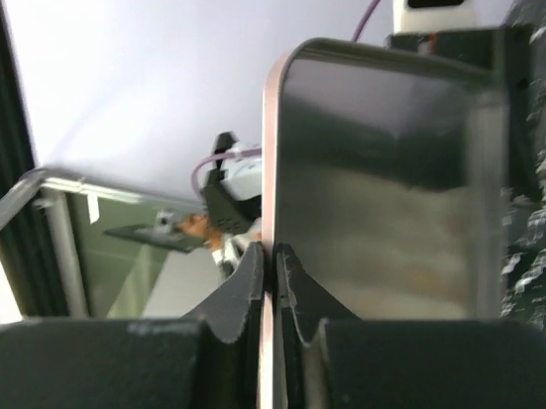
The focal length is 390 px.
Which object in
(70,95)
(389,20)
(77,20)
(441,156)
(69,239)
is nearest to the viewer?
(441,156)

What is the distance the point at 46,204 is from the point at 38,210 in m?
0.07

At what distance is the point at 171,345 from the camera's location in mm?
32

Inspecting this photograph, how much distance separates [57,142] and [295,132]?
0.99m

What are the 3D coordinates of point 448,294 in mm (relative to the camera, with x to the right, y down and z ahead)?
(88, 45, 194)

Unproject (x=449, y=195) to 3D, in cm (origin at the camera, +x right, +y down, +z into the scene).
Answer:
(8.9, -0.5, 19.5)

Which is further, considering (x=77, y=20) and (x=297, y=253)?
(x=77, y=20)

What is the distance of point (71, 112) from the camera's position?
0.91m

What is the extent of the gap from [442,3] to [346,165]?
19.0 cm

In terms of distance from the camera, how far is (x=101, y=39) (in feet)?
2.58

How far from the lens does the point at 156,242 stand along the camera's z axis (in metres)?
0.98

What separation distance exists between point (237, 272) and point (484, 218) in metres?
0.16

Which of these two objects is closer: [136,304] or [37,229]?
[37,229]

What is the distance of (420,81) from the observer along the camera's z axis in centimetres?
16.9

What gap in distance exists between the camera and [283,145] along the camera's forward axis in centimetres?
14.5

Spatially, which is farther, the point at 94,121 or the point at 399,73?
the point at 94,121

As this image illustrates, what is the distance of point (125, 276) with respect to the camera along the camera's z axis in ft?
11.05

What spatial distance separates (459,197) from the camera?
19.8 centimetres

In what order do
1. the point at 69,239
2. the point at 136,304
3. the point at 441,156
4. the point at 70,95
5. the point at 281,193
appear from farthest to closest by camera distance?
the point at 136,304
the point at 69,239
the point at 70,95
the point at 441,156
the point at 281,193

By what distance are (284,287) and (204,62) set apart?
0.78 meters

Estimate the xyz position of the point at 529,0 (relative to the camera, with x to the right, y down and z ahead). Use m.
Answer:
(0.384, -0.305, 0.564)

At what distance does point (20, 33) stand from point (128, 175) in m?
0.38

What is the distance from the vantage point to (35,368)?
0.103ft
